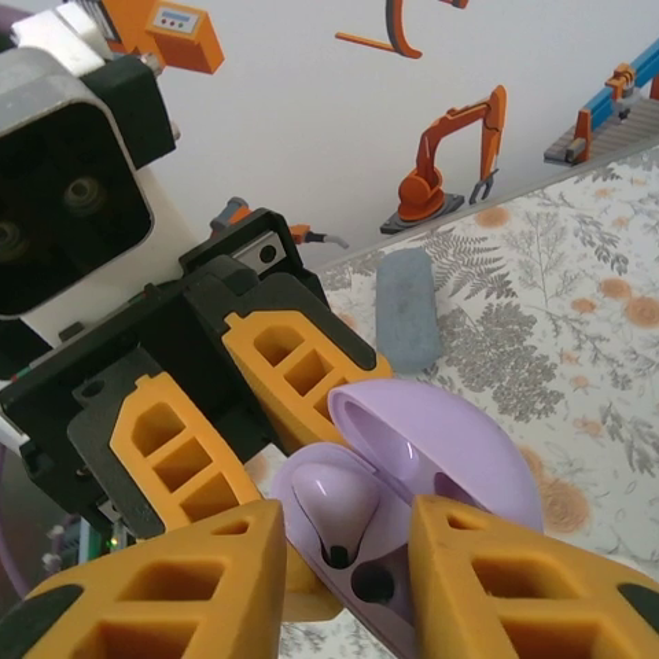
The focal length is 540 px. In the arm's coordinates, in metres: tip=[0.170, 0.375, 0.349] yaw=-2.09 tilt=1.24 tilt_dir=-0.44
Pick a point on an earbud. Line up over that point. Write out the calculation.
Earbud: at (332, 501)
Where the gripper would land: (348, 525)
Offset right in the picture ≈ -0.002 m
Offset up in the picture ≈ 0.003 m
Picture right, in the arm's axes = (cos(yaw), sin(yaw)) = (cos(-2.09), sin(-2.09)) = (-0.496, -0.868)
Picture up, in the arm's axes = (-sin(yaw), cos(yaw)) = (0.868, -0.496)
Move = offset right × picture right + offset up × picture up = -0.002 × (-0.496, -0.868) + 0.003 × (0.868, -0.496) = (0.004, 0.000) m
Goal = tip + move = (0.170, 0.375) + (0.004, 0.000) = (0.174, 0.375) m
Distance to move = √(0.004² + 0.000²) = 0.004 m
Lined up before moving (within 0.02 m)? 0.004 < 0.02, so yes
